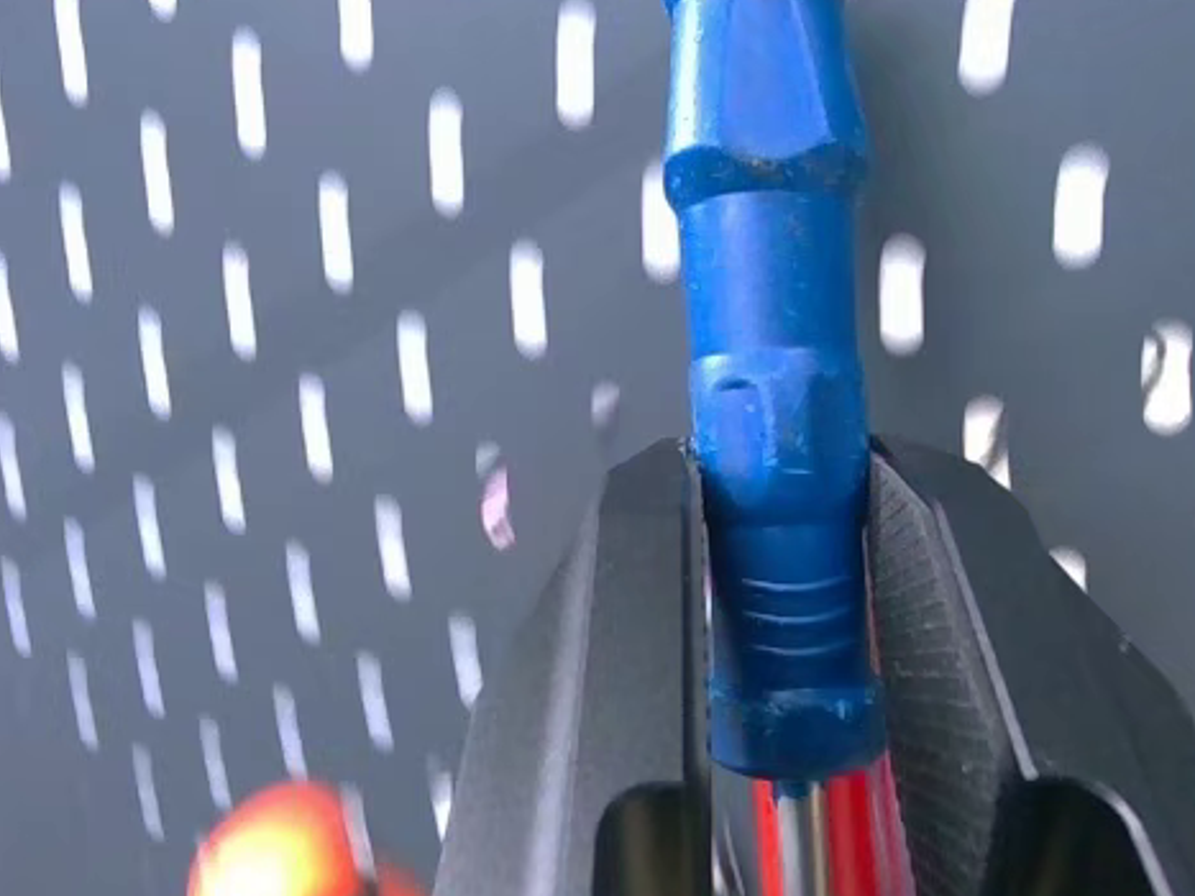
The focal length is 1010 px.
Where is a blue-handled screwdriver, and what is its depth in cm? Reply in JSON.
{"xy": [768, 267], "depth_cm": 9.3}
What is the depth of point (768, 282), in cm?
9.3
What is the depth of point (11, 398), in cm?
18.9
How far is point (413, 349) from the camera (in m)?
0.153
